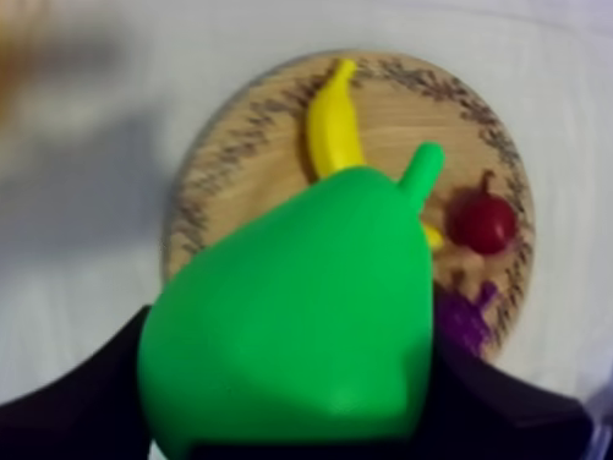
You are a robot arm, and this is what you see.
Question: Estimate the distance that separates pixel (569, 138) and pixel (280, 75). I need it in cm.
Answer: about 31.9 cm

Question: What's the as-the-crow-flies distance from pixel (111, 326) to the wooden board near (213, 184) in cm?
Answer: about 13.2 cm

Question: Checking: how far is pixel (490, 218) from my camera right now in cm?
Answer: about 36.5 cm

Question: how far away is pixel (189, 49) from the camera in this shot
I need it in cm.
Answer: about 32.0 cm

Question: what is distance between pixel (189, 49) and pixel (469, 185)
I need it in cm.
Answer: about 25.8 cm

